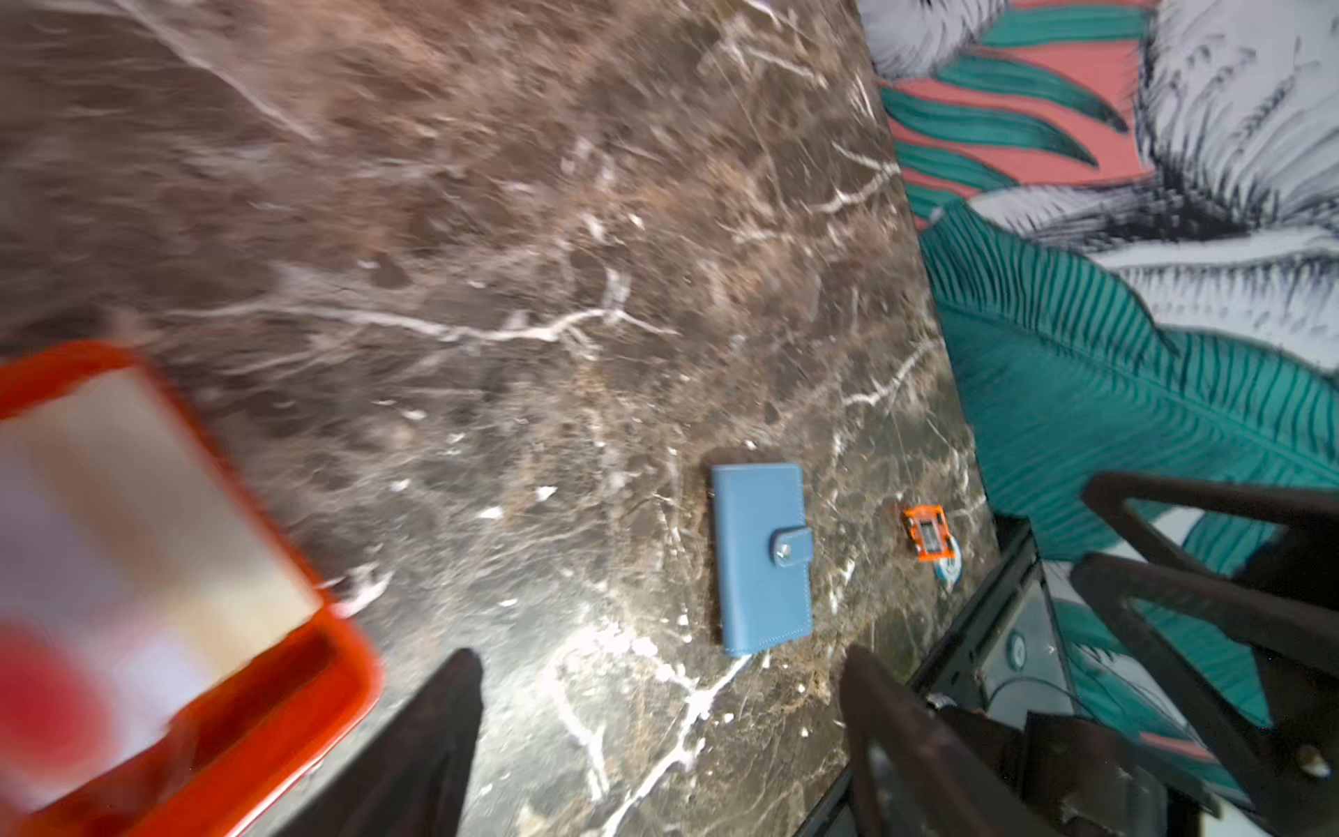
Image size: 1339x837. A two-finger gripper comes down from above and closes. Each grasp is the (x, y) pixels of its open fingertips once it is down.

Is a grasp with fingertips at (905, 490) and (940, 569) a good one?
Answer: Yes

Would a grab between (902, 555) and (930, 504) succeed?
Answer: Yes

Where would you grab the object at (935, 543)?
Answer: [[902, 498], [938, 570]]

